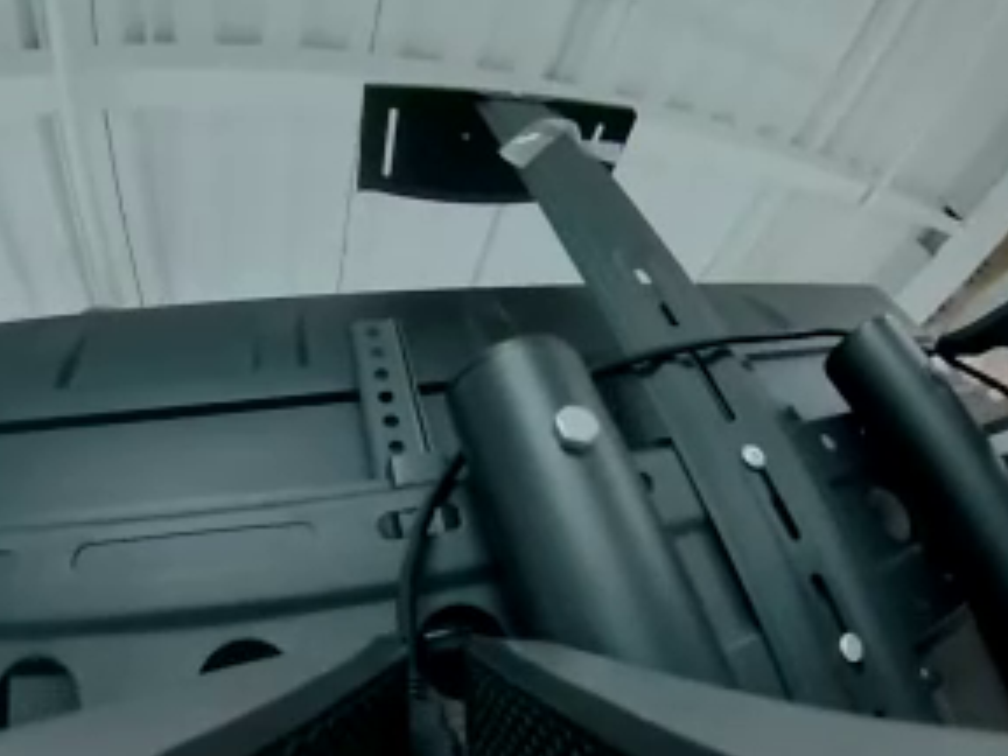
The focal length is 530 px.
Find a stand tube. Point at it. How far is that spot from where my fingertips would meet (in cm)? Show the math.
Where the fingertips would meet: at (478, 627), depth ~ 11.0 cm
Stand tube: at (551, 502), depth ~ 14.1 cm
Ahead = object depth - fingertip depth = 14.1 - 11.0 = 3.1 cm
Right of the fingertips ~ 2.2 cm
Down from the fingertips ~ -2.1 cm
Total distance = sqrt(ahead**2 + right**2 + down**2) = sqrt(3.1**2 + 2.2**2 + (-2.1)**2) = 4.3 cm
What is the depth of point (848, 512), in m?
0.202
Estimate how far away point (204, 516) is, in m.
0.172
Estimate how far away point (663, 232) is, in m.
2.171
